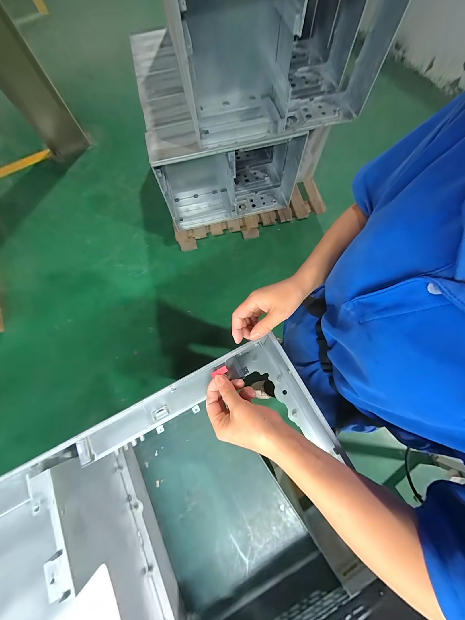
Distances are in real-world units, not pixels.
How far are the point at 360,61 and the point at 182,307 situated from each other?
4.609 feet

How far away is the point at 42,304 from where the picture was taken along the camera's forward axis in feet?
4.497

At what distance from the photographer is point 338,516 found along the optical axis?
0.212 m

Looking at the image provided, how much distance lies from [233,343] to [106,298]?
2.830ft

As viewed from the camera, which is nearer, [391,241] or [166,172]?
[391,241]

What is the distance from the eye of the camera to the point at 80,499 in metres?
0.309

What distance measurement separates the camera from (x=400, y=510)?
21.5 cm

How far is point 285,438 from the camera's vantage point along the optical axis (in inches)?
9.61

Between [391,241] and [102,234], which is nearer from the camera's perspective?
[391,241]

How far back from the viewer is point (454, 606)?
0.169 m

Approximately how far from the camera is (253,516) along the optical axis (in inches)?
17.11

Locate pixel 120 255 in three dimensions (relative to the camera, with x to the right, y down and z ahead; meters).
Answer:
(-0.774, -0.379, 1.503)

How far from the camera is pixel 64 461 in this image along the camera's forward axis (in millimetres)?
317

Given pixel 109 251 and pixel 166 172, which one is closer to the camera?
pixel 166 172

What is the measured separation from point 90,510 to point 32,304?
1537mm

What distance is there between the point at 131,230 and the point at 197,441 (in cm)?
147.9

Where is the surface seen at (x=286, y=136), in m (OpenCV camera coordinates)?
(0.247, -0.797, 1.001)

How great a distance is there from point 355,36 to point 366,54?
0.100 m

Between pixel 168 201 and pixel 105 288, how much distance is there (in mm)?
695

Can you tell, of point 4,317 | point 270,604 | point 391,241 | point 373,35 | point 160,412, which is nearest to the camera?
point 391,241

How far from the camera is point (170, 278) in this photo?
141.0cm

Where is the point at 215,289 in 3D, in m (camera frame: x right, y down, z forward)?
(-0.109, -0.135, 1.418)

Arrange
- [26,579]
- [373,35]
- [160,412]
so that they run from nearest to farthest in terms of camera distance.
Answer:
[160,412]
[26,579]
[373,35]
